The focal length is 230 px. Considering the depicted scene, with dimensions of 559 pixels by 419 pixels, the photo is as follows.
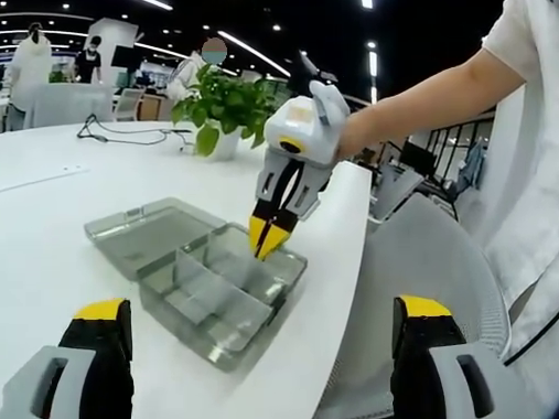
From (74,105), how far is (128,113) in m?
1.936

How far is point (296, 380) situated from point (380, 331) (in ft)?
0.392

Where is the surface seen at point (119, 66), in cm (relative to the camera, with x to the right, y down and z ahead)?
(-235.2, -213.6, 236.1)

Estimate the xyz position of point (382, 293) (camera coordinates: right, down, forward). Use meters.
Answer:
(0.146, 0.119, 0.291)

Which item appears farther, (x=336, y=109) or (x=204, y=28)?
(x=204, y=28)

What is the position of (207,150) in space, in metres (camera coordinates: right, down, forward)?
(-0.213, -0.176, 0.654)

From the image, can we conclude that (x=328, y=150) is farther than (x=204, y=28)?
No

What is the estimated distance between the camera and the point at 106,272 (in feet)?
0.651

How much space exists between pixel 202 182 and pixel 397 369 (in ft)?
1.700

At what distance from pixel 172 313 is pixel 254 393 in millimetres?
96

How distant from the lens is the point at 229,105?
622 millimetres

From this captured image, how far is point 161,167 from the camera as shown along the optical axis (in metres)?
0.529

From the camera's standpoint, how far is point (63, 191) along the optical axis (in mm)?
281

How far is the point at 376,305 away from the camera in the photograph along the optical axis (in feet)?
0.900

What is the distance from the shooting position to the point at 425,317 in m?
0.082

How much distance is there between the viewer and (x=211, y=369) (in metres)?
0.157

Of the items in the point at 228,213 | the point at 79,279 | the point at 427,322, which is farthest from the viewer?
the point at 228,213

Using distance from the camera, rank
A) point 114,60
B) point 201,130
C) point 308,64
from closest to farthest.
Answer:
point 201,130, point 308,64, point 114,60

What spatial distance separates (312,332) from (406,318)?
170mm

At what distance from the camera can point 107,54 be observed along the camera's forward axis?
3.010 metres

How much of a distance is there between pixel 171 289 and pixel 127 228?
0.101 m

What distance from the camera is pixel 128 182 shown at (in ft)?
1.308

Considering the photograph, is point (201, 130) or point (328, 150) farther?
point (201, 130)
